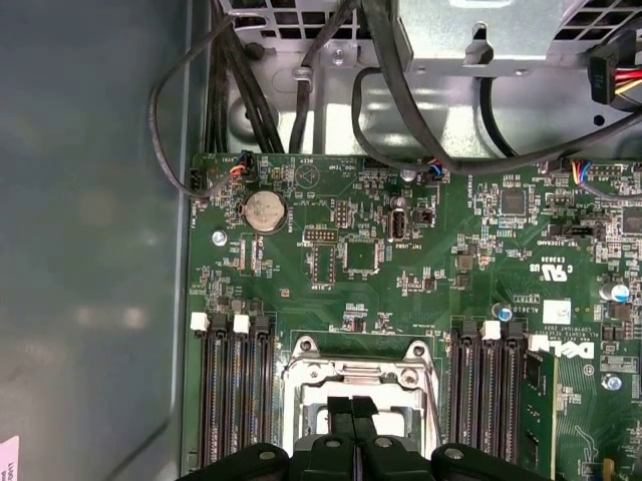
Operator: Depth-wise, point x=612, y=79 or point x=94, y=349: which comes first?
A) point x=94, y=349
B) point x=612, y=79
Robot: A
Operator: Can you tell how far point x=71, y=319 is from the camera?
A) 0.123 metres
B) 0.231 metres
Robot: A
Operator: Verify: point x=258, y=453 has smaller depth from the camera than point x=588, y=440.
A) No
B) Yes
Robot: B
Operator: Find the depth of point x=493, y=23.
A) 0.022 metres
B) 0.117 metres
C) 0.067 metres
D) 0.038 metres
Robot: B
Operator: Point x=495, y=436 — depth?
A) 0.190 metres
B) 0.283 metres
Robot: A
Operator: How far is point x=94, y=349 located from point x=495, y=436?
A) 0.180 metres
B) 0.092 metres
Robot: A
